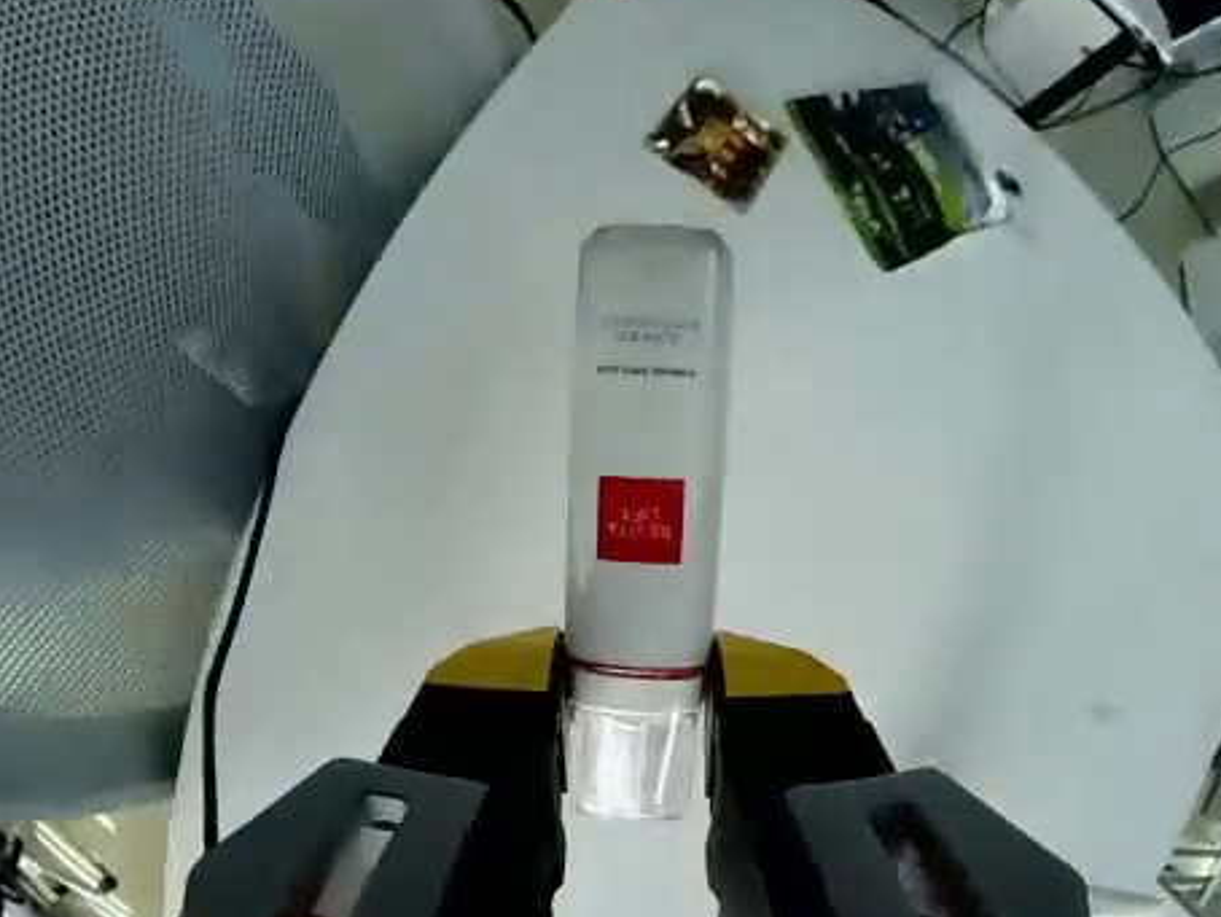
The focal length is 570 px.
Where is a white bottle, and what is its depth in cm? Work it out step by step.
Location: (654, 281)
Edges: (571, 517), (719, 525)
Size in pixels = √((719 - 571)² + (525 - 517)²) = 148 px
Real size ≈ 2.6 cm
Distance = focal length · real size / size in pixels = 570 · 2.6 / 148 = 10.0 cm
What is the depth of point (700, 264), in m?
0.10
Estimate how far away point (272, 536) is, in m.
0.19
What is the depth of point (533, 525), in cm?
21.9
